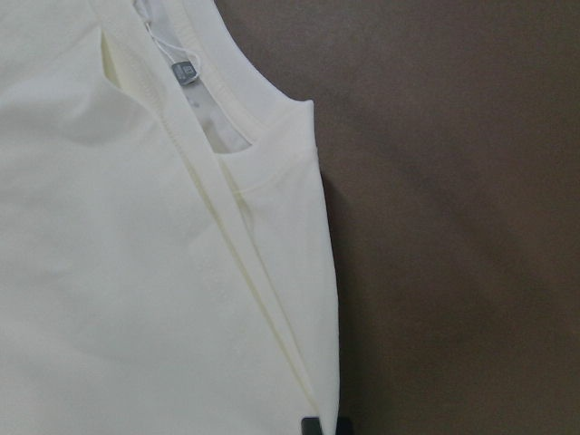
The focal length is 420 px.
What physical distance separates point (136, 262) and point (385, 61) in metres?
0.175

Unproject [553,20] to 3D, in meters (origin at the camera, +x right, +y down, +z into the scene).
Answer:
(0.129, -0.097, 0.206)

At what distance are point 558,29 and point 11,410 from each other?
1.180 ft

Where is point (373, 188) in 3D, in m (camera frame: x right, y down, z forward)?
(0.042, -0.014, 0.214)

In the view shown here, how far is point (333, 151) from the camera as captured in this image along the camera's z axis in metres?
0.221

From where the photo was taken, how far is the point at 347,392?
205 mm

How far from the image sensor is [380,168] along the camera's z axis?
0.706 ft

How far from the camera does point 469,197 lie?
8.06 inches

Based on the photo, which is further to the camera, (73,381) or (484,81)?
(73,381)

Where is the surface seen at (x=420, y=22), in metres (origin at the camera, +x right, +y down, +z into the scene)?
(0.068, -0.102, 0.220)

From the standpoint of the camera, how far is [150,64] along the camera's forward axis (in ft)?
0.808

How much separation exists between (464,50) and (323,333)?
0.518 feet

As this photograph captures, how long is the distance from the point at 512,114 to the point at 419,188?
0.188 ft

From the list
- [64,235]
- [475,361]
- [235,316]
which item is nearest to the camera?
[475,361]

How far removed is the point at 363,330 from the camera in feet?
0.678

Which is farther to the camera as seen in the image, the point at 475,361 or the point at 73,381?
the point at 73,381

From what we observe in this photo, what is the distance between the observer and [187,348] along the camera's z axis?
22.1 centimetres

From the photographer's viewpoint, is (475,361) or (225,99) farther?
(225,99)

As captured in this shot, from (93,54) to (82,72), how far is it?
0.013 meters

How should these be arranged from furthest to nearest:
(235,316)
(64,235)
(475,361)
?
(64,235) > (235,316) > (475,361)

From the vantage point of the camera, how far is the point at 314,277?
19.9cm

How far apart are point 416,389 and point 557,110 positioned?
0.492ft

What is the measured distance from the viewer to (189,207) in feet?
0.755
